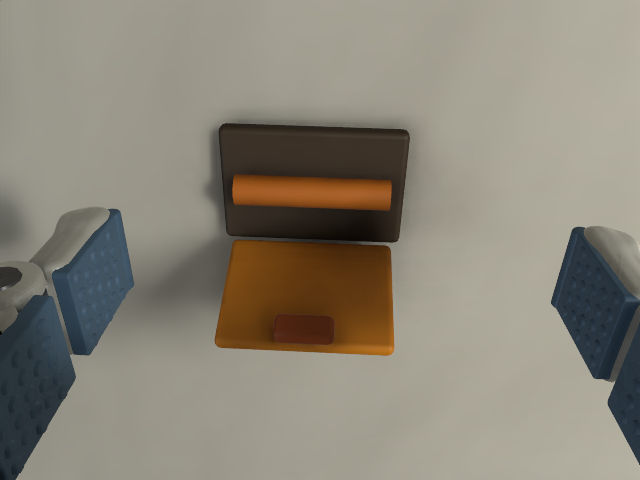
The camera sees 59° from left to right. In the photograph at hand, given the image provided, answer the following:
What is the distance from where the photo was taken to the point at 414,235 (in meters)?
0.199

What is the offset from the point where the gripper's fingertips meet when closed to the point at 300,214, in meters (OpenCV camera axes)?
(-0.012, -0.012, 0.049)

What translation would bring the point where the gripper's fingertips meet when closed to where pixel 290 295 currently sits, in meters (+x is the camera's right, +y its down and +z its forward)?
(-0.015, 0.014, 0.037)

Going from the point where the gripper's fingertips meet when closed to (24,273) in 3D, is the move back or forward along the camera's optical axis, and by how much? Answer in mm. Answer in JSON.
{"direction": "back", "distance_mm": 30}

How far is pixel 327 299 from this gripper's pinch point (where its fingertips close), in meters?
0.040

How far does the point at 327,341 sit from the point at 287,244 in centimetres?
4.1

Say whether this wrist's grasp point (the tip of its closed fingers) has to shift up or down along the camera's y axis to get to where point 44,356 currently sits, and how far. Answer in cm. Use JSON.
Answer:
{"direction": "down", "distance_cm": 1.8}

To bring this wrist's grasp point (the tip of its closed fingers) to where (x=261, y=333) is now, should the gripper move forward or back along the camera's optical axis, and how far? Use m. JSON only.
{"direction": "forward", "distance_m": 0.029}

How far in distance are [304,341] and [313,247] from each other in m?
0.037

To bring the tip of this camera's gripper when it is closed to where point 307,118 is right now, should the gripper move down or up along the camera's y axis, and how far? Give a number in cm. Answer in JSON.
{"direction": "up", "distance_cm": 4.2}

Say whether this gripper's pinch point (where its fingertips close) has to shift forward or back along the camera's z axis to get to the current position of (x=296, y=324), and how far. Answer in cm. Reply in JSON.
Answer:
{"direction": "forward", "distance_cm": 2.4}

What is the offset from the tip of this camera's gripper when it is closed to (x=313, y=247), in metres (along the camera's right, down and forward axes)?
(-0.008, -0.001, 0.049)

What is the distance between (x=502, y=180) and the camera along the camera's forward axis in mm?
186

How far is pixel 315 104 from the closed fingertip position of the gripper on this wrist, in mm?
58

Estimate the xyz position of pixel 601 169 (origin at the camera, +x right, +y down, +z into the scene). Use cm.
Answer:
(9.1, -2.3, 18.2)

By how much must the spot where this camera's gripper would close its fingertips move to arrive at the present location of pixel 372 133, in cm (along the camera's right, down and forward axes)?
(1.1, -3.6, 3.4)

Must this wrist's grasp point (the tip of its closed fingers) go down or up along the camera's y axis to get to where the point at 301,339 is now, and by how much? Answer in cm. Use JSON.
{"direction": "down", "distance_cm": 2.5}

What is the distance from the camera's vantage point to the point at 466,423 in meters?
0.247

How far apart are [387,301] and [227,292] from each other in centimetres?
5.0

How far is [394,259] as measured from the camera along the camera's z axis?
20.4 centimetres
